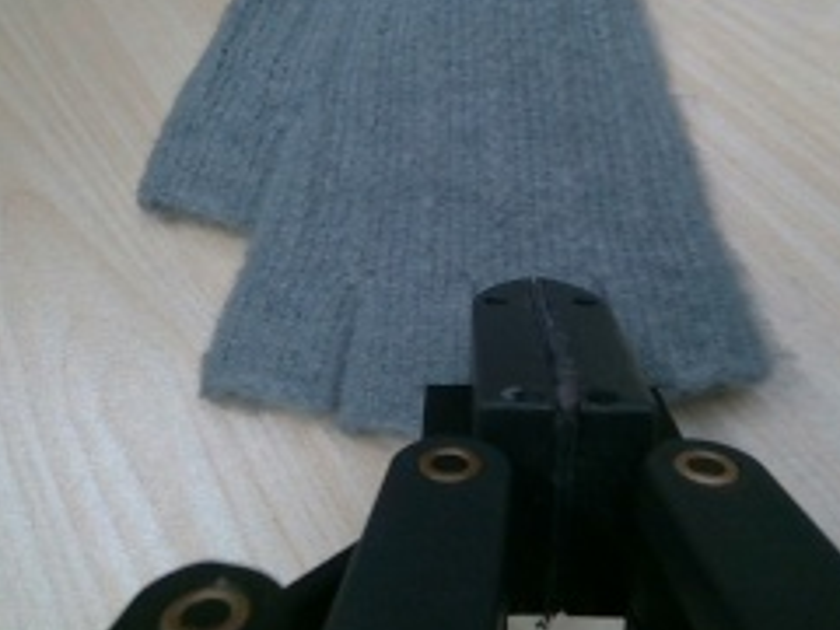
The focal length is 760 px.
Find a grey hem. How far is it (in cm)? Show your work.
Pixel: (470, 159)
Edge pixels: (142, 179), (676, 103)
Size in the image = √((676 - 142)² + (179 - 103)²) = 539 px
Physical size ≈ 11.1 cm
Depth = focal length × physical size / size in the image = 760 × 11.1 / 539 = 15.7 cm
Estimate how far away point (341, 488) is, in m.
0.13
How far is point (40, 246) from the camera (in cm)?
15.7
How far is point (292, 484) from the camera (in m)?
0.13
